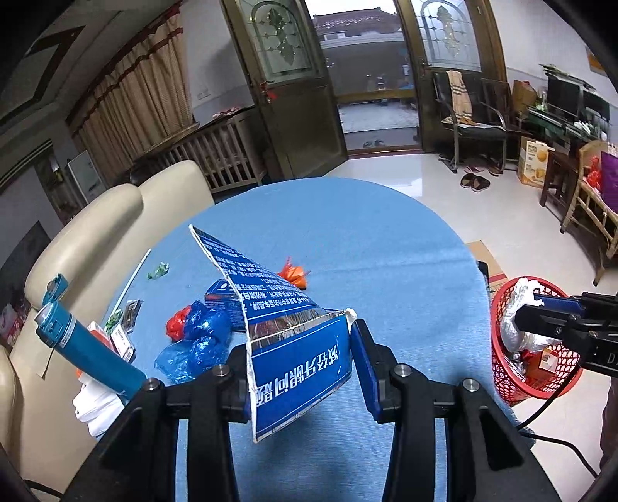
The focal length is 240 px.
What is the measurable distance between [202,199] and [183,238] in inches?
15.05

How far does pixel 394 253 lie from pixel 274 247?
0.805 ft

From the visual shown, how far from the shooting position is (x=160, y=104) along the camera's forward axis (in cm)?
205.0

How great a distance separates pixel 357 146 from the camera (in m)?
2.626

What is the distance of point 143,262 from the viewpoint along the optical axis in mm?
635

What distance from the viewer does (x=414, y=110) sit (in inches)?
83.49

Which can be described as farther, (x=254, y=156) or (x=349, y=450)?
(x=254, y=156)

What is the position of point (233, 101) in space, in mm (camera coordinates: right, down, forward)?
(-831, -1843, 2115)

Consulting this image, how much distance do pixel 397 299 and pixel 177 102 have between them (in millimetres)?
3201

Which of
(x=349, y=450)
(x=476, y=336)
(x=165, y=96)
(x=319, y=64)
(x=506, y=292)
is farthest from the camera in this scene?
(x=165, y=96)

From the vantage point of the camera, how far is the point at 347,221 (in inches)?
19.35

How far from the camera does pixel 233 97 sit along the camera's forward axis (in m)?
2.077

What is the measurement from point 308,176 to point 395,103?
4.678ft

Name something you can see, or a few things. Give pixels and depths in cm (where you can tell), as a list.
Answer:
- cream sofa [89,239]
- red scrap [175,326]: 32.8 cm
- teal tube [85,351]
- red basket [540,380]
- torn blue carton [286,332]: 9.0 cm
- blue tablecloth [386,247]: 40.3 cm

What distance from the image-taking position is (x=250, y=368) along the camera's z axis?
0.074m

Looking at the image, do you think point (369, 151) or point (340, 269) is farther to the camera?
point (369, 151)

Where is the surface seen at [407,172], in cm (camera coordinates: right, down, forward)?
(92.7, -86.9, 196.0)

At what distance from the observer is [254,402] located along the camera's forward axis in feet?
0.228
